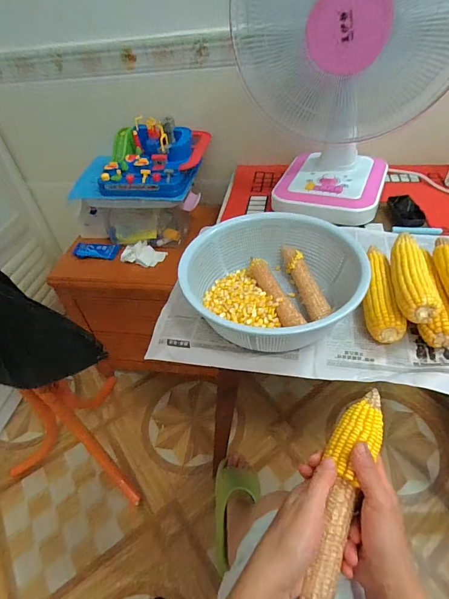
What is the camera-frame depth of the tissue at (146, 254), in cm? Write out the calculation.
Opposite edges: (124, 249), (164, 259)
Actual size across the view ≈ 11.5 cm
Size in pixels = √((164 - 124)² + (259 - 249)²) = 41 px
Focal length ≈ 340 px
Depth = focal length · actual size / size in pixels = 340 · 11.5 / 41 = 95.4 cm
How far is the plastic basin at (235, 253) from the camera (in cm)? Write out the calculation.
Opposite edges: (177, 282), (369, 282)
Actual size across the view ≈ 32.3 cm
Size in pixels = 369 - 177 = 192 px
Depth = focal length · actual size / size in pixels = 340 · 32.3 / 192 = 57.2 cm
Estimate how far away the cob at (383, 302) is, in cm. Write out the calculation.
Opposite edges: (369, 248), (398, 342)
Actual size across the view ≈ 16.3 cm
Size in pixels = √((398 - 369)² + (342 - 248)²) = 98 px
Depth = focal length · actual size / size in pixels = 340 · 16.3 / 98 = 56.6 cm
